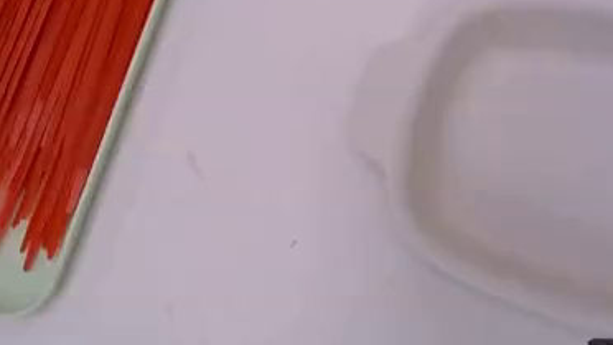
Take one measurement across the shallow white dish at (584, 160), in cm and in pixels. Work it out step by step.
Physical size ~ 14.6 cm
Opposite edges: (557, 317), (609, 4)
Size in the image = sqrt((609 - 557)**2 + (317 - 4)**2) = 317 px
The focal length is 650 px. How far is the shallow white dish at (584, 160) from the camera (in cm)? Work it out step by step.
Depth = focal length * physical size / size in the image = 650 * 14.6 / 317 = 29.9 cm
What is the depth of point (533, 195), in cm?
32.4
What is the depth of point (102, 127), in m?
0.383
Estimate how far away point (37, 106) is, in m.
0.397
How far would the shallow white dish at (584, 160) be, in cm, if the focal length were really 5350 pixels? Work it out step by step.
Depth = focal length * physical size / size in the image = 5350 * 14.6 / 317 = 246.4 cm
